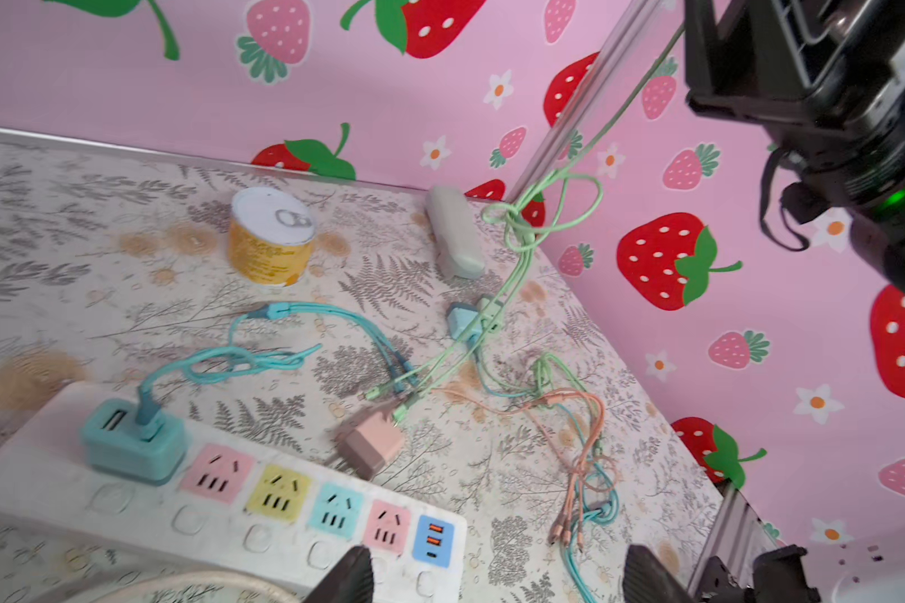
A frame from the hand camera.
Prompt: If a grasp were aimed at the exact centre of this view, on which side of the blue plug would the gripper close, left or right?
Response: right

Prompt: Suppose the image is mirrored so that its top and bottom trade places. Is the white power strip then on the left or right side?
Response: left

